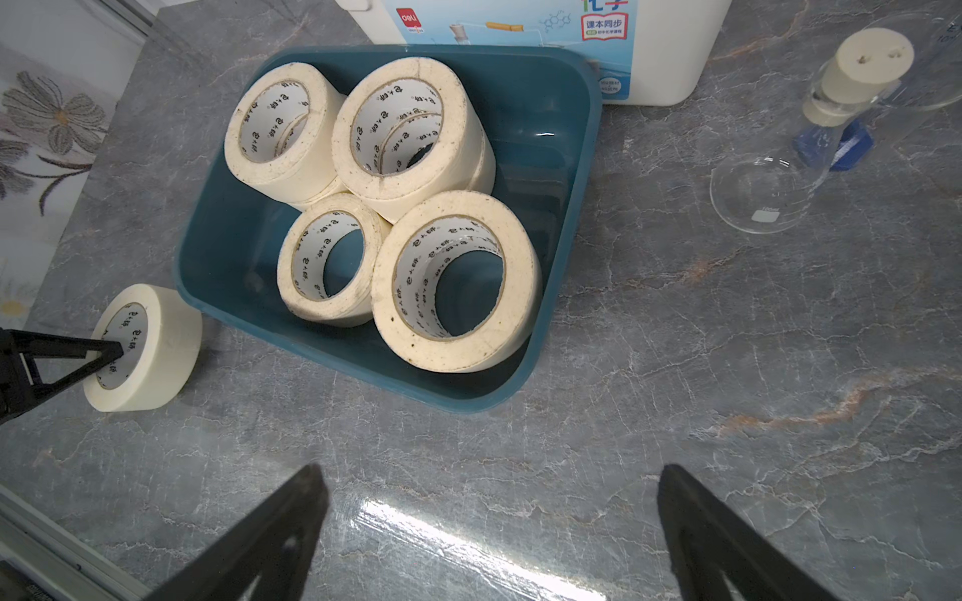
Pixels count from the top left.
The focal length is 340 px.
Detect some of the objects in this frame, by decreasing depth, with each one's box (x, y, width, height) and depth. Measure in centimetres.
- blue plastic object: [174, 45, 427, 368], 28.6 cm
- glass flask: [710, 29, 203, 204], 23.5 cm
- white plastic box: [337, 0, 394, 106], 23.2 cm

